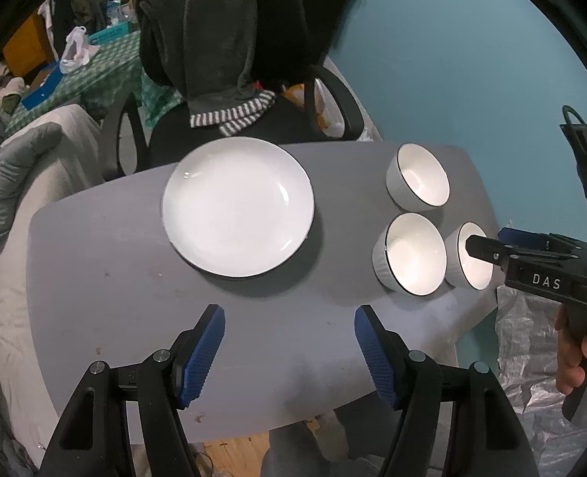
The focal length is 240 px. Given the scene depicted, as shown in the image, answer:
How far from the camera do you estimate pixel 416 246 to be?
0.314 meters

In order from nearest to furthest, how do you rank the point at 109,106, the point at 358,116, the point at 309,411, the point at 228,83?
the point at 309,411, the point at 358,116, the point at 228,83, the point at 109,106

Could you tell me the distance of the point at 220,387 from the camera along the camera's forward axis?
0.229 m

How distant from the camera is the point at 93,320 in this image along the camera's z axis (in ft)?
0.690

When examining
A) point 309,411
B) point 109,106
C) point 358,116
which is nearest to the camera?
point 309,411

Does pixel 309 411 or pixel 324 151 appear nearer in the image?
pixel 309 411

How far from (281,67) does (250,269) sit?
105.1 cm

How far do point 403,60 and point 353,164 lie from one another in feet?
1.761

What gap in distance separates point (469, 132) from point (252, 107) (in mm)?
584

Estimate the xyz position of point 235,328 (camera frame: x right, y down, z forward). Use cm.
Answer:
(-6.6, 10.2, 25.3)

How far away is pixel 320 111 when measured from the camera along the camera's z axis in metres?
0.849

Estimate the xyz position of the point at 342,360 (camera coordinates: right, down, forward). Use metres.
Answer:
(0.062, 0.153, 0.267)

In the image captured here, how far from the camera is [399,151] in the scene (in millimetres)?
308

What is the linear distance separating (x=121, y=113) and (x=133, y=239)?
353 mm

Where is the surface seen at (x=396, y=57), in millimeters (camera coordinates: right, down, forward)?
(333, -581, 546)

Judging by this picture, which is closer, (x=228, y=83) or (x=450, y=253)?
(x=450, y=253)

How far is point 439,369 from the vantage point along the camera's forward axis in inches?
2.44

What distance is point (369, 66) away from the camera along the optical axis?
67.9 centimetres

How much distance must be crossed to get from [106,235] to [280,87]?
41.23 inches

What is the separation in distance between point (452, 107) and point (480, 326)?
614 millimetres

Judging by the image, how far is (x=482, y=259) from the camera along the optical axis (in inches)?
5.55

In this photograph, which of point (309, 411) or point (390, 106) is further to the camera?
point (390, 106)

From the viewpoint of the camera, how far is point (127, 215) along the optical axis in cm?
25.8
